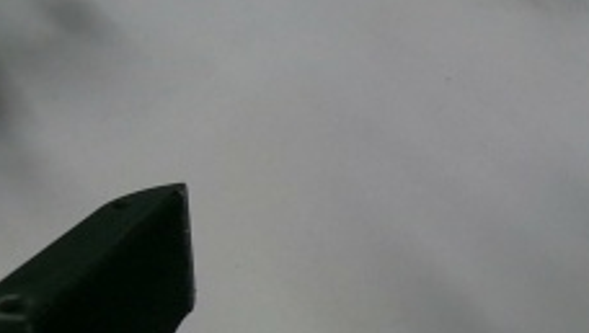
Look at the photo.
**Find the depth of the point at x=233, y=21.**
33.5 cm

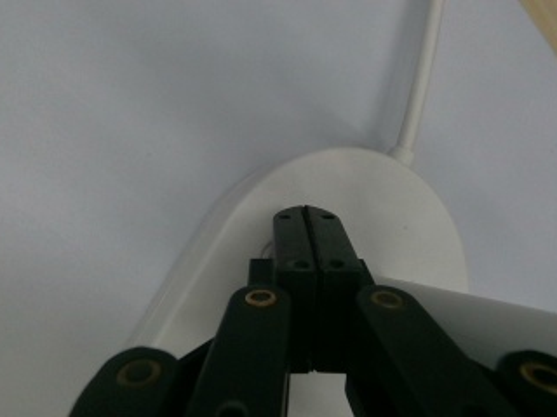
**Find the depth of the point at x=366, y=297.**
7.1 cm

